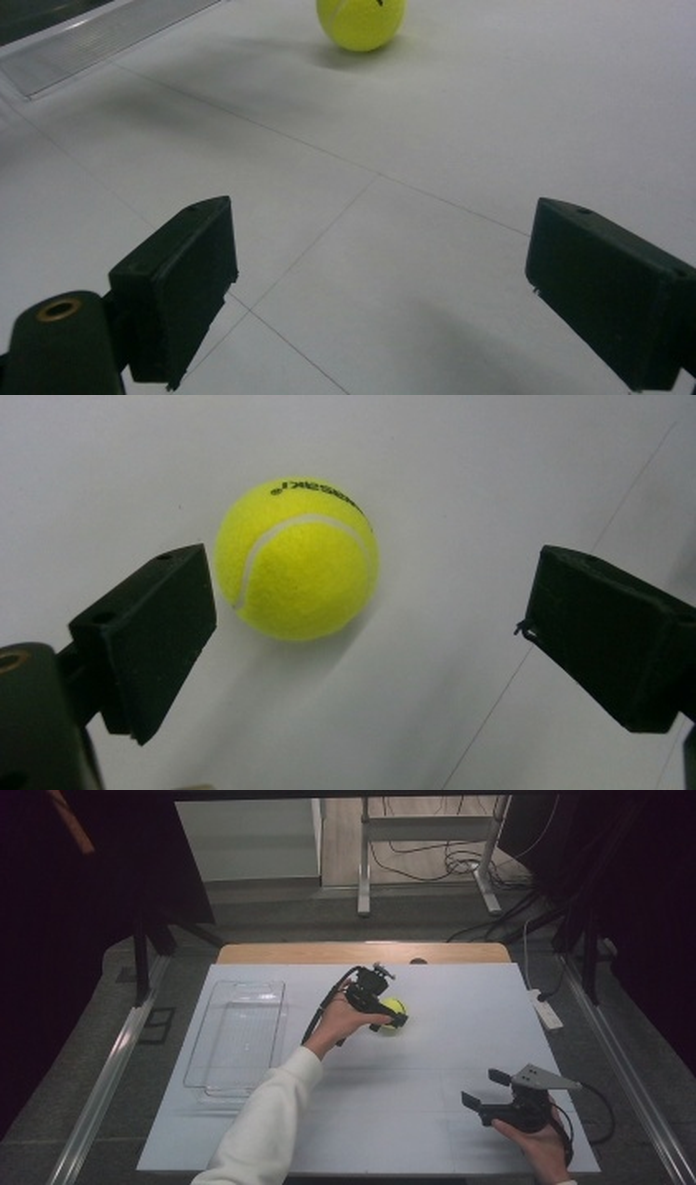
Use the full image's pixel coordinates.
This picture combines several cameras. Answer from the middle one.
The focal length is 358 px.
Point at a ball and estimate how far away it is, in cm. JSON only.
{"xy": [297, 559], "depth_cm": 12.0}
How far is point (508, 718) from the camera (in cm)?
18.2
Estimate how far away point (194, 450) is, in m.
0.193
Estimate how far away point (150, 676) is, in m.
0.070
